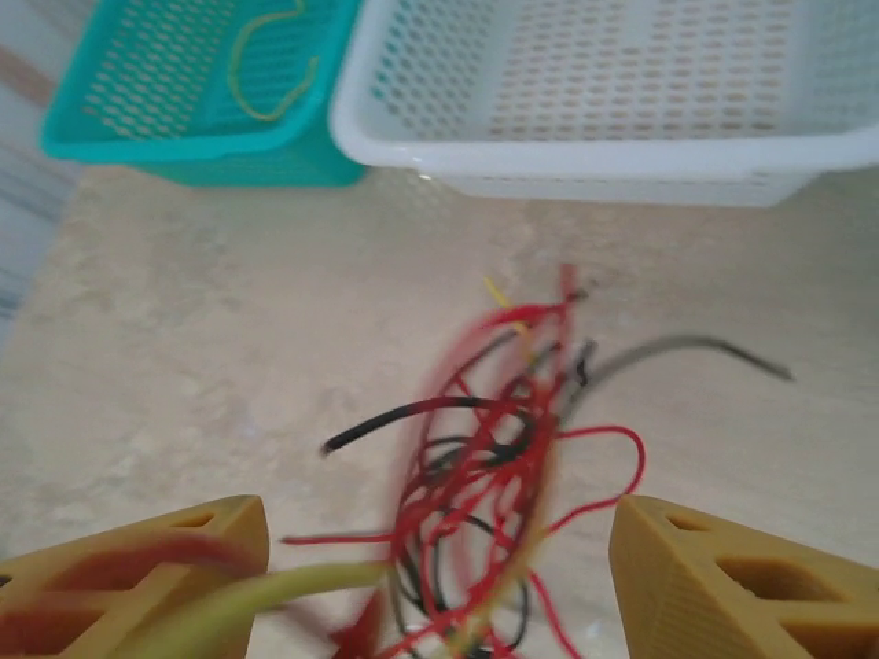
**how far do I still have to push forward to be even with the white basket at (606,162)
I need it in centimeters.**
Around 16.0 cm

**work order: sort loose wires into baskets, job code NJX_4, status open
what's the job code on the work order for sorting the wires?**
the job code is NJX_4.

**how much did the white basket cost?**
can't tell from the photo

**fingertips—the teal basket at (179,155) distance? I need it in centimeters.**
Around 32.2 cm

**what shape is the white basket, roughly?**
roughly rectangular with rounded corners

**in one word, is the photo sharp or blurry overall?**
blurry

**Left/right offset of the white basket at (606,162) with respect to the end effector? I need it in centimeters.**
6.7 cm right

